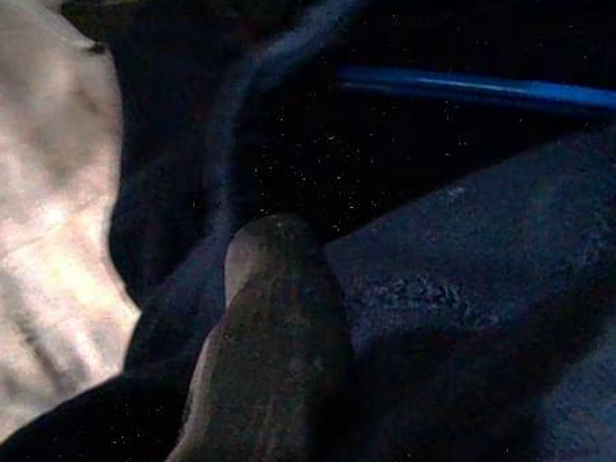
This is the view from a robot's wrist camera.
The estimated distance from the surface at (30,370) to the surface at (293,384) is 936 mm.
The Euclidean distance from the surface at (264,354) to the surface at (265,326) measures 4 mm.
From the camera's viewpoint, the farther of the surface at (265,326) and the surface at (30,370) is the surface at (30,370).
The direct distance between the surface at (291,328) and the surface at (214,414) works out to 14 mm.
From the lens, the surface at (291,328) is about 65 mm away.
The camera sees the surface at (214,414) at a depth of 65 mm.
